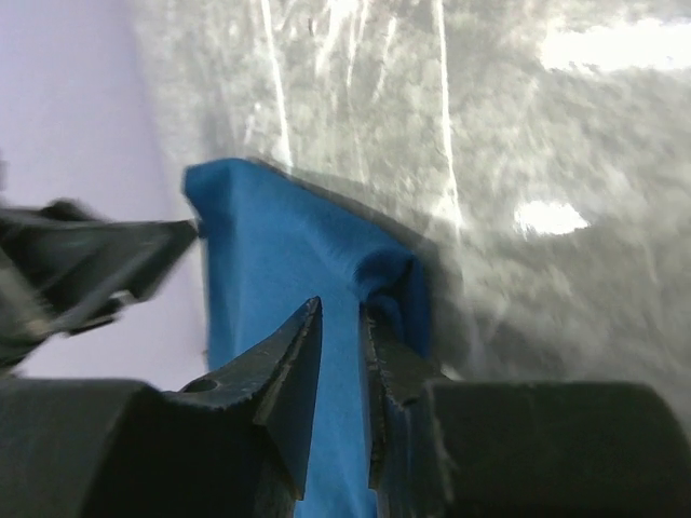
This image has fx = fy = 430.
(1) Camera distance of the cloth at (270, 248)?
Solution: The camera is separated from the cloth at (270, 248) by 20.8 cm.
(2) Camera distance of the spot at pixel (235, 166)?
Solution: The camera is separated from the spot at pixel (235, 166) by 24.0 cm.
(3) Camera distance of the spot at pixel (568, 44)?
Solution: The camera is separated from the spot at pixel (568, 44) by 7.7 cm.
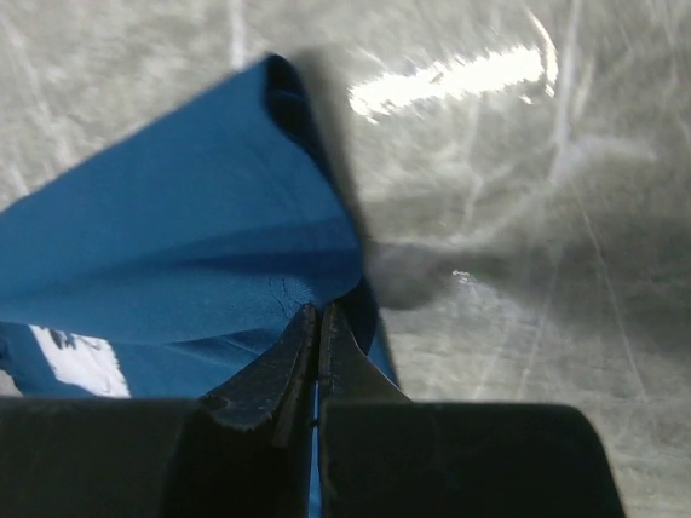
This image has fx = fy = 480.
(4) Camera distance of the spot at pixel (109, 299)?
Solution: The camera is separated from the spot at pixel (109, 299) by 26.9 cm.
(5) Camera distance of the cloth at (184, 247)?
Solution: The camera is separated from the cloth at (184, 247) by 22.7 cm.
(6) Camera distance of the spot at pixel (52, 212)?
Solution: The camera is separated from the spot at pixel (52, 212) by 30.8 cm.
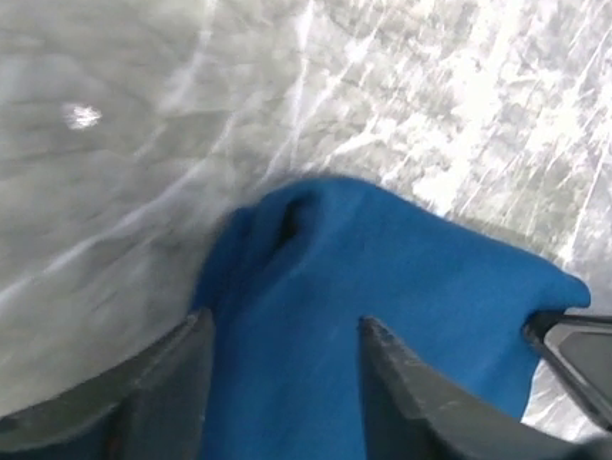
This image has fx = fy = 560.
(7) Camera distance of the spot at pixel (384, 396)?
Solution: The camera is separated from the spot at pixel (384, 396) by 9.8 cm.
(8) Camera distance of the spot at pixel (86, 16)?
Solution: The camera is separated from the spot at pixel (86, 16) by 13.9 cm.
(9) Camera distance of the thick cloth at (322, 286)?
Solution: The camera is separated from the thick cloth at (322, 286) by 19.8 cm.
